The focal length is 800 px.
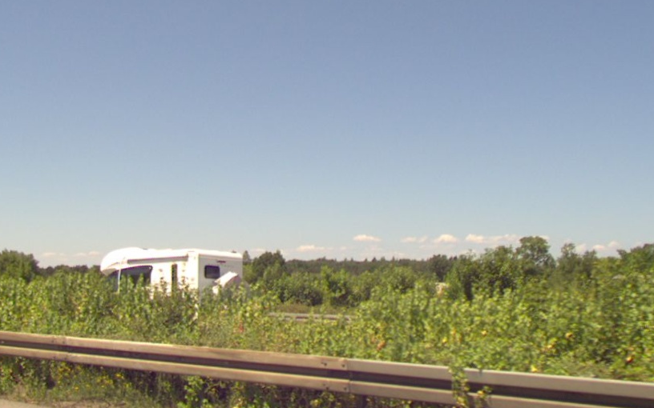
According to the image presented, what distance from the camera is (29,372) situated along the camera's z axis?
1010 cm

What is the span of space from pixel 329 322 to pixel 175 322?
2.14m

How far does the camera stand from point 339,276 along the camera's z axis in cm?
4061

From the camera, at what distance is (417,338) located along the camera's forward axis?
24.0 ft

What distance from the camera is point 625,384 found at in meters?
5.60

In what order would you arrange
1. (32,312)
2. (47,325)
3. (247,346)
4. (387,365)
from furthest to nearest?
(32,312) → (47,325) → (247,346) → (387,365)

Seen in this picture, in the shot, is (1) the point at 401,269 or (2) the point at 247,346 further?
(1) the point at 401,269

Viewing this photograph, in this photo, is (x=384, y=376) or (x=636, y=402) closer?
(x=636, y=402)

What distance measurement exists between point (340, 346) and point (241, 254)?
634 inches

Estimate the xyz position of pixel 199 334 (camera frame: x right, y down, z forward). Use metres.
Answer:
(-1.48, 1.48, 9.14)

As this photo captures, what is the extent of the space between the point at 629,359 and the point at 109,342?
5184 mm

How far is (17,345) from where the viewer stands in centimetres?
976

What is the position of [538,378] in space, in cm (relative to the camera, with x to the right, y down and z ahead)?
(150, 123, 588)

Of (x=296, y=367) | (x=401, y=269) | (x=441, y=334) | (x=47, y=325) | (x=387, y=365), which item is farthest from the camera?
(x=401, y=269)

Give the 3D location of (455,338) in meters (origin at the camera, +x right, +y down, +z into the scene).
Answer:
(1.19, 1.24, 7.66)

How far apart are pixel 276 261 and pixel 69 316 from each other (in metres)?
14.4

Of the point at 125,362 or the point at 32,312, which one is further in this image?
the point at 32,312

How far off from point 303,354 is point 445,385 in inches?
58.7

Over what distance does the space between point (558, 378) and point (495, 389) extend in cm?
61

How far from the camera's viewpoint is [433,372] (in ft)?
20.9

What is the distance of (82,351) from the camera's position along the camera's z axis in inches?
353

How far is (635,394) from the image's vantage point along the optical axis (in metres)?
5.54

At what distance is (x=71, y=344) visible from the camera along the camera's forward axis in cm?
899
